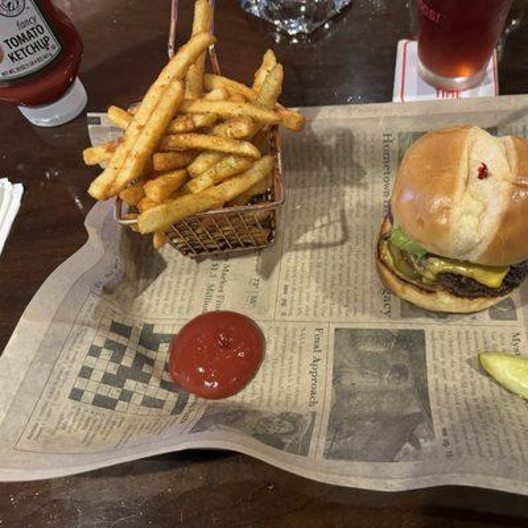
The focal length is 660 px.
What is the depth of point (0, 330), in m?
0.463
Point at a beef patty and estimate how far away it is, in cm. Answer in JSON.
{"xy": [482, 289], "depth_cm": 45.2}
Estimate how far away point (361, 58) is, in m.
0.601
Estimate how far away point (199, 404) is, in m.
0.445
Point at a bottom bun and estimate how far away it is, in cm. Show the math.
Location: (421, 293)
Edge pixels: (375, 263), (483, 309)
Size in the image = sqrt((483 - 375)**2 + (309 - 263)**2) = 117 px
Physical size ~ 8.2 cm
Distance from the camera = focal length * physical size / size in the image = 660 * 8.2 / 117 = 46.3 cm
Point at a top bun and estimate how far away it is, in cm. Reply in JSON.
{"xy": [477, 199], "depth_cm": 42.1}
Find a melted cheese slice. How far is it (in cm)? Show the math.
Location: (465, 269)
Edge pixels: (423, 265), (504, 276)
Size in the image = sqrt((504 - 423)**2 + (276 - 265)**2) = 82 px
Physical size ~ 5.6 cm
Distance from the camera = focal length * physical size / size in the image = 660 * 5.6 / 82 = 45.1 cm
